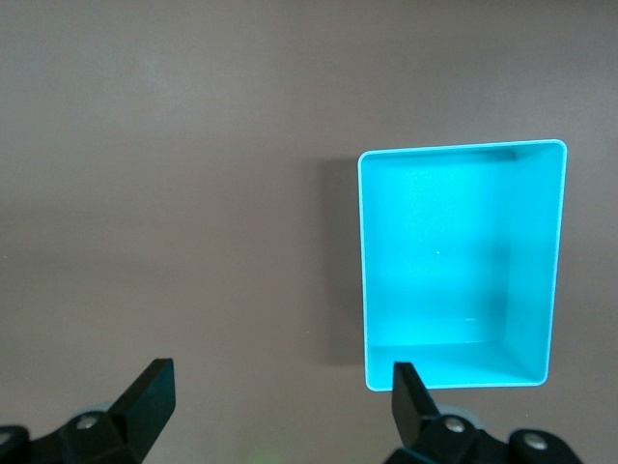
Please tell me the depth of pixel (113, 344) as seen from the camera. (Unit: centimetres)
approximately 62.4 cm
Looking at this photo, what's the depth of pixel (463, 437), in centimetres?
approximately 9.8 cm
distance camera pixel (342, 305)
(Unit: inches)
approximately 23.2 in
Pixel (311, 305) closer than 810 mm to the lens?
yes
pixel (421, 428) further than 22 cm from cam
no
